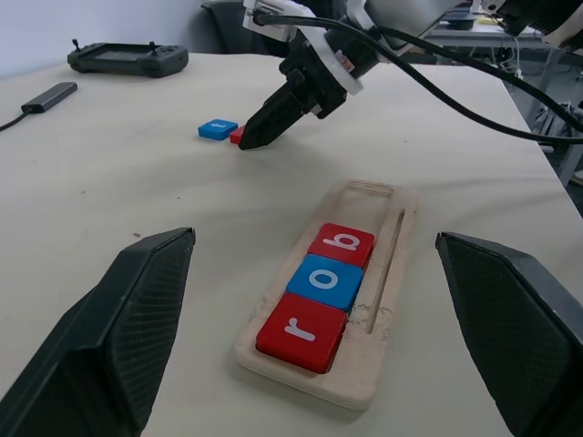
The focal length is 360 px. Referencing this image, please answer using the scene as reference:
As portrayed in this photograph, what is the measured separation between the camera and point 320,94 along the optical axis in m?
0.296

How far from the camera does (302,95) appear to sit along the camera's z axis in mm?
301

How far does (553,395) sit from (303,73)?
27.5cm

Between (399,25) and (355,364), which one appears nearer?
(355,364)

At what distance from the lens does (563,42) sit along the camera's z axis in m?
0.264

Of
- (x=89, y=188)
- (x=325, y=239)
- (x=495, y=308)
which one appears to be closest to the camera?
(x=495, y=308)

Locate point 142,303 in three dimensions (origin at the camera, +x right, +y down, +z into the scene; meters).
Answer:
(-0.028, 0.015, 0.067)

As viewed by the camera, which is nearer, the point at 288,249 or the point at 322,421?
the point at 322,421

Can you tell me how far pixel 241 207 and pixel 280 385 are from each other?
147 mm

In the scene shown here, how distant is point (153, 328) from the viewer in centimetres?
7.3

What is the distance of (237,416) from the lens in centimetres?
14.8

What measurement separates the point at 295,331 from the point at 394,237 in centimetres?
10.2

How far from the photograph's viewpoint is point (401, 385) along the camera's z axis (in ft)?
0.526

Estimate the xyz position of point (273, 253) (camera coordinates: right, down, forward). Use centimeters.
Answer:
(-1.2, 2.1, 23.4)

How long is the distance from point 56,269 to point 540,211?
0.336 meters

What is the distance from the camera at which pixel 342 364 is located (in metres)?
0.152

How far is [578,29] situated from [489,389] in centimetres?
29.5

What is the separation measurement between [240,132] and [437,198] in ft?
0.644

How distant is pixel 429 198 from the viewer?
0.283 meters

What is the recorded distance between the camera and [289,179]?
1.023 feet

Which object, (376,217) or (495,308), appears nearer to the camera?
(495,308)

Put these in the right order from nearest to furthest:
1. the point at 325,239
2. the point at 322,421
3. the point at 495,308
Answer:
the point at 495,308 < the point at 322,421 < the point at 325,239

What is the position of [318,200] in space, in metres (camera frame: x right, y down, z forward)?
(0.021, -0.016, 0.287)
